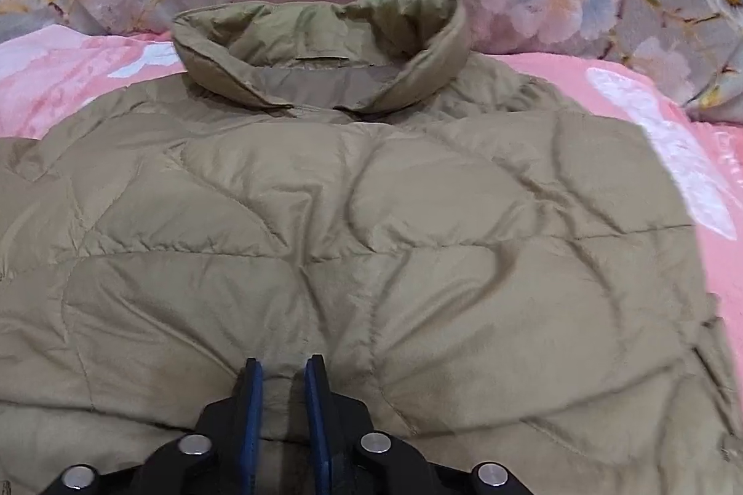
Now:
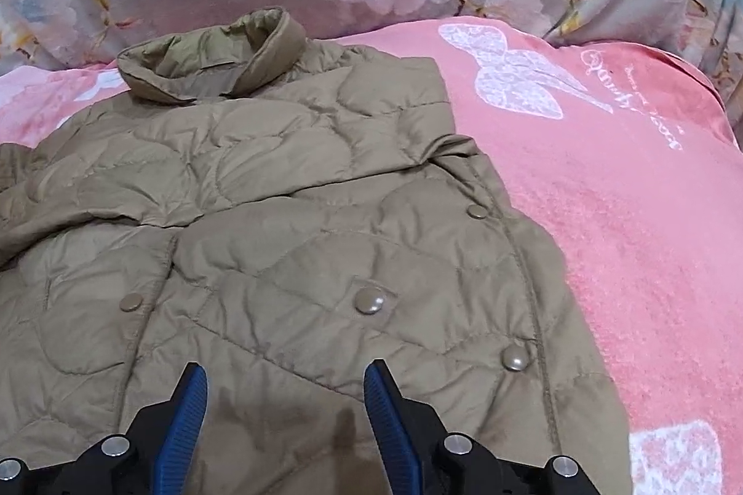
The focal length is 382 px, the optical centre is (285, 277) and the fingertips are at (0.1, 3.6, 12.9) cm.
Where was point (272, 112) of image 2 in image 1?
[464, 177]
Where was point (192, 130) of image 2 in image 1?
[309, 191]
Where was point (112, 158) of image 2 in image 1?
[138, 223]
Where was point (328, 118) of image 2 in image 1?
[559, 217]
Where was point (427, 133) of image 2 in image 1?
[693, 293]
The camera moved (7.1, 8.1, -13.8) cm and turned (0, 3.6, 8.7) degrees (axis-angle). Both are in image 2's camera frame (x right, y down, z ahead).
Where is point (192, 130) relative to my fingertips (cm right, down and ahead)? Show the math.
Match in image 1: (309, 191)
Lens distortion: too large to triangulate
Depth by eye ≈ 29.3 cm
Right of the camera ≈ -7.7 cm
Down from the camera ≈ -12.2 cm
From the fingertips = (right, down, depth) - fingertips = (-7.7, -12.2, 29.3) - (0.1, 3.6, 12.9) = (-7.8, -15.8, 16.4) cm
Would the fingertips close on that exact spot? no
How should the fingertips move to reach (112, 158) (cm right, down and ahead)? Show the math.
Match in image 1: (138, 223)
Lens distortion: too large to triangulate
Depth by eye ≈ 28.2 cm
Right of the camera ≈ -14.3 cm
Down from the camera ≈ -9.9 cm
From the fingertips = (right, down, depth) - fingertips = (-14.3, -9.9, 28.2) - (0.1, 3.6, 12.9) = (-14.4, -13.5, 15.3) cm
Would the fingertips close on that exact spot? no
